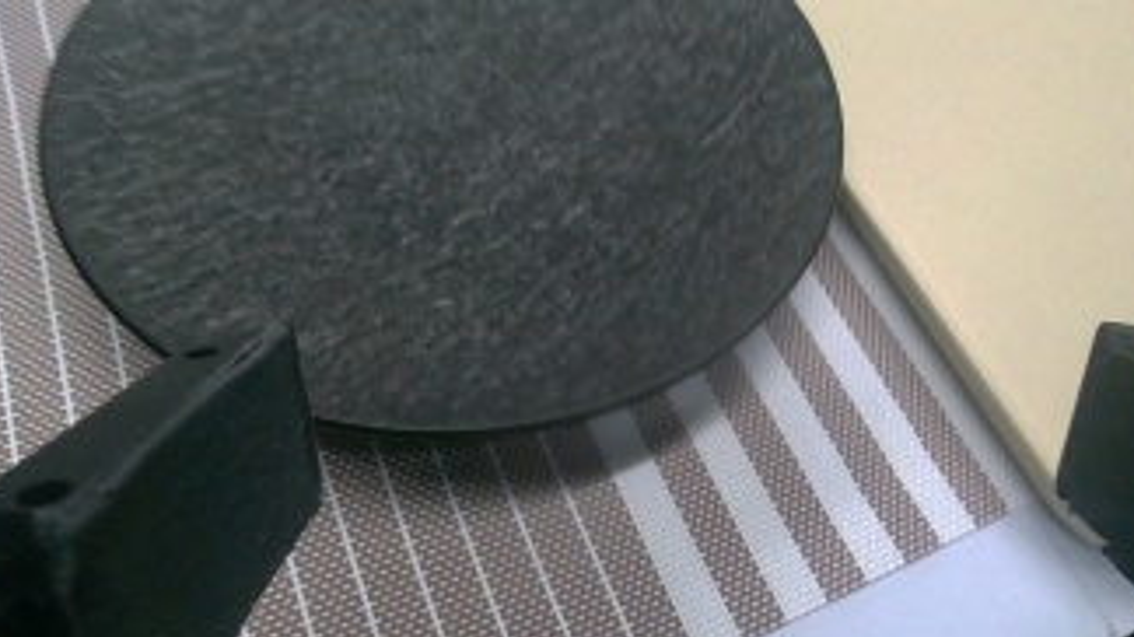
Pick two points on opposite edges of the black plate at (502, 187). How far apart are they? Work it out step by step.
Physical span: about 18.6 cm
Edges: (54, 215), (827, 215)
Apparent span = 827 - 54 = 773 px
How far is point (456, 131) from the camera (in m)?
0.212
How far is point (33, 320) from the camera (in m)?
0.186
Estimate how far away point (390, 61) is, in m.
0.220
